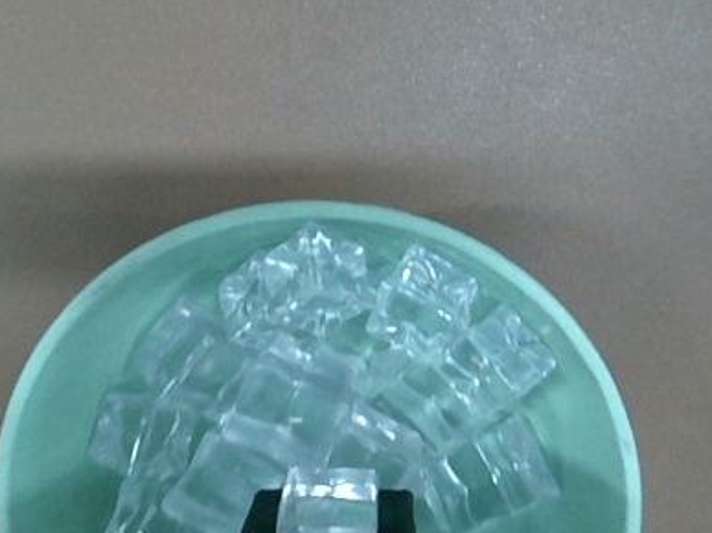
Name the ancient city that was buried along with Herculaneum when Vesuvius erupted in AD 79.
Pompeii
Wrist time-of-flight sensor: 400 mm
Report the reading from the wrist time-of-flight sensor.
The wrist time-of-flight sensor reads 400 mm.
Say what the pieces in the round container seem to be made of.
Ice or clear plastic
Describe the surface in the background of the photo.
It is a plain, brownish-grey surface with a slight sheen and a soft shadow across it.
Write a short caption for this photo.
A gripper holds a clear cube above a green bowl filled with more of them.
How far into the scene is the spot at pixel column 138, row 212, counting from the camera (millimeters)?
192
